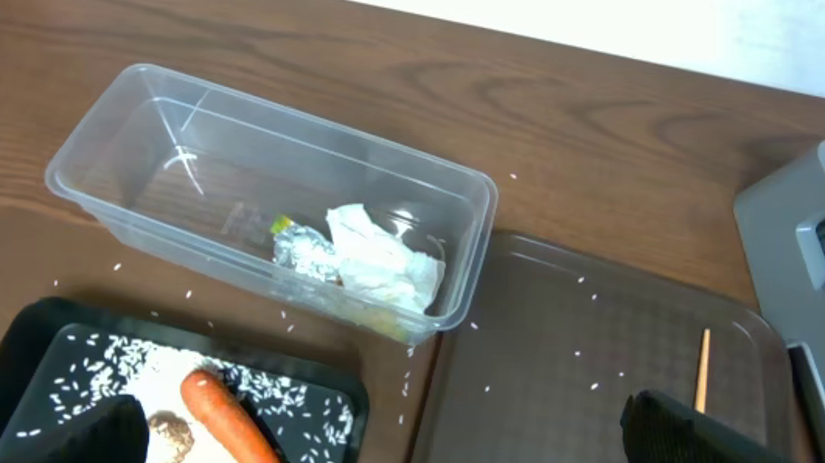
- After a 0.6 m push forward along its pointing axis, is the end effector still shy of the black tray at column 44, row 345?
- Nope
- For the black tray at column 44, row 345, what's the left/right correction for the gripper? Reply in plain English.
- The off-center distance of the black tray at column 44, row 345 from the gripper centerline is 0.270 m left.
